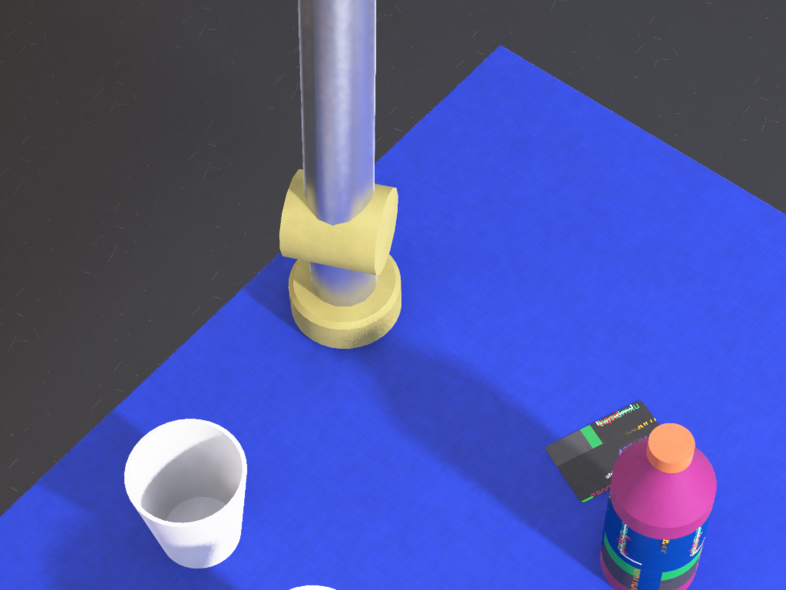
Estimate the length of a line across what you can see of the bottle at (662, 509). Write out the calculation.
Actual span ≈ 6.8 cm
Endpoints: (608, 501), (709, 516)
Apparent span = √((709 − 608)² + (516 − 501)²) = 102 px
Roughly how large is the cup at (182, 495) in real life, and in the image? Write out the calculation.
Actual span ≈ 10.7 cm
Endpoints: (176, 562), (191, 419)
Apparent span = √((191 − 176)² + (562 − 419)²) = 144 px
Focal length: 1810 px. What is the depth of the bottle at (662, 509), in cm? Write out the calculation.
Depth = focal length × actual span ÷ apparent span = 1810 × 6.8 ÷ 102 = 120.7 cm
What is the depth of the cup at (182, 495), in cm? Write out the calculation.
Depth = focal length × actual span ÷ apparent span = 1810 × 10.7 ÷ 144 = 134.5 cm
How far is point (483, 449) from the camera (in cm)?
136.3
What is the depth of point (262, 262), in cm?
249.3
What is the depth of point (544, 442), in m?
1.365
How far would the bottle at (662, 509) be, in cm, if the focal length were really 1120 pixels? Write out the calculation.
Depth = focal length × actual span ÷ apparent span = 1120 × 6.8 ÷ 102 = 74.7 cm
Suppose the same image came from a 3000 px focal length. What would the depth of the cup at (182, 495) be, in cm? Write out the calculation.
Depth = focal length × actual span ÷ apparent span = 3000 × 10.7 ÷ 144 = 222.9 cm
